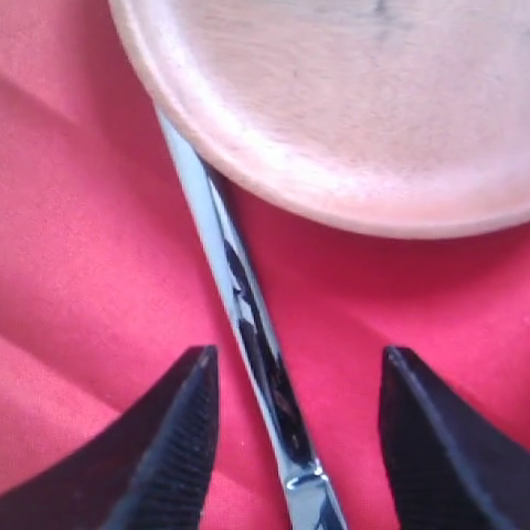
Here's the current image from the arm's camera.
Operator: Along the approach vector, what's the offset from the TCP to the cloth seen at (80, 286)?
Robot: About 1.1 inches
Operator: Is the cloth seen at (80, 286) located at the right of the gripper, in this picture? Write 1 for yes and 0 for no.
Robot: 0
